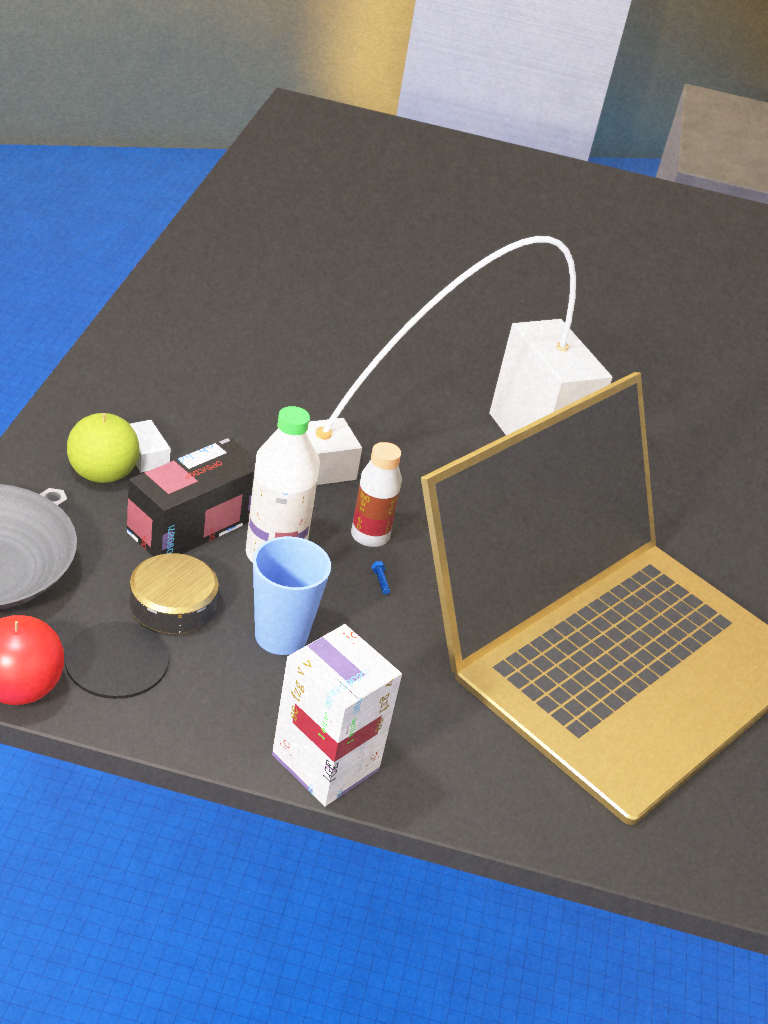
1. Which is at a greater distance from the camera, the box near column 335, row 713 or the block near column 150, row 446?
The block
2. Which one is farther, camera-wise: the can near column 173, row 593 or the spot at column 742, row 354?
The spot at column 742, row 354
3. Work out which of the spot at column 750, row 719 and the spot at column 21, row 284 is closer to the camera.
The spot at column 750, row 719
4. Camera-to-bolt near column 379, row 571 range?
4.4ft
